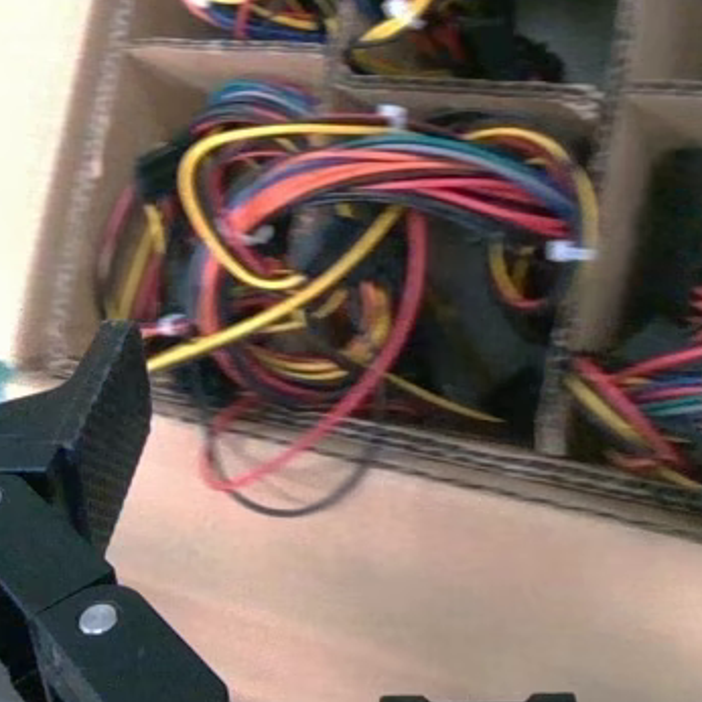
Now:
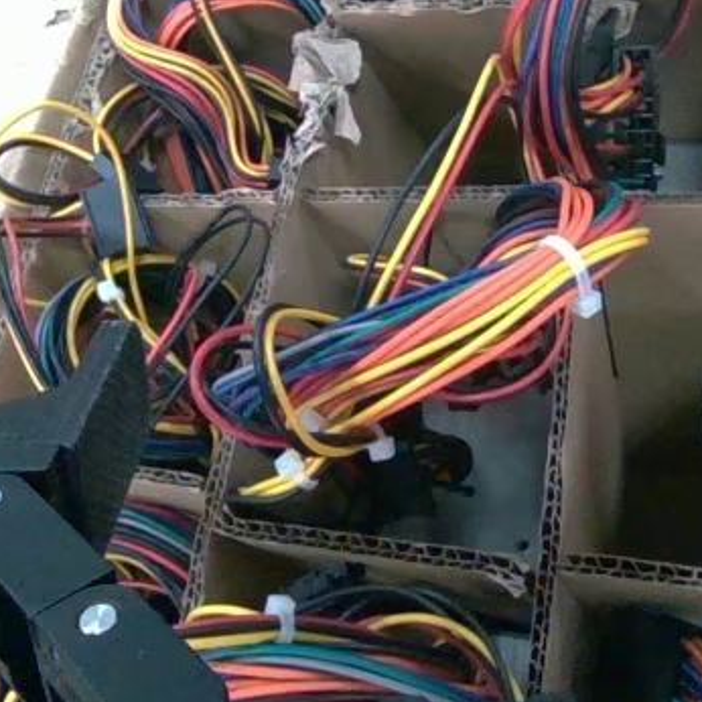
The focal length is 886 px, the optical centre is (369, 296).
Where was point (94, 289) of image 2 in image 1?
out of view
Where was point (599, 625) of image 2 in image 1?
[659, 165]
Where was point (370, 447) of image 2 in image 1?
out of view
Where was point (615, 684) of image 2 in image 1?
[672, 208]
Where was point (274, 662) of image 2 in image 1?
[388, 150]
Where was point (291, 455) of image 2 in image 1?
out of view
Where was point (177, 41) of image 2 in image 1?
out of view
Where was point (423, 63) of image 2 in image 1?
out of view
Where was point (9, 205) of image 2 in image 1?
out of view
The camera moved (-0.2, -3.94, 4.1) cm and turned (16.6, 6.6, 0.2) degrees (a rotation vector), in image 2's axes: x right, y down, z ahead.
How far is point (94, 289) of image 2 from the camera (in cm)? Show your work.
In image 1: out of view, so can't triangulate
Depth by eye ~ 24.5 cm
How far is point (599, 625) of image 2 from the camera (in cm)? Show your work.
In image 1: (659, 165)
Lens distortion: small
With the camera's turn undone = (659, 165) rotated by (-16.6, -6.6, -0.2) degrees = (549, 423)
Parallax in y = 423 - 625 = -202 px
Pixels from centre = 423 - 296 = 127 px
Depth = (focal length * move down - pixels from centre * move ahead) / parallax = (886 * (-3.94) - 127 * 4.1) / (-202) = (-3490.84 - 520.7) / (-202) = -4011.54 / (-202) = 19.9 cm
